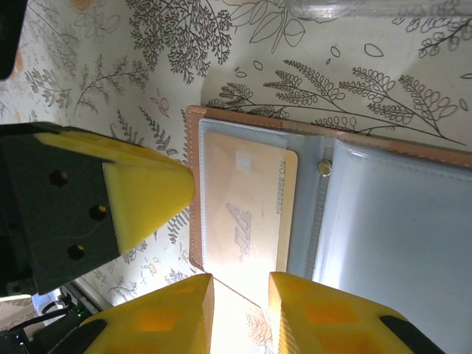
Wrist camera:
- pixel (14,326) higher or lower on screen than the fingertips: lower
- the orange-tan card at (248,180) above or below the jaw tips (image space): above
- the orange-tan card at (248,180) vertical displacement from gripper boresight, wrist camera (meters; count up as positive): +0.013
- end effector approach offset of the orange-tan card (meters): 0.052
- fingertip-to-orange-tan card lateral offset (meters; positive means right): +0.004
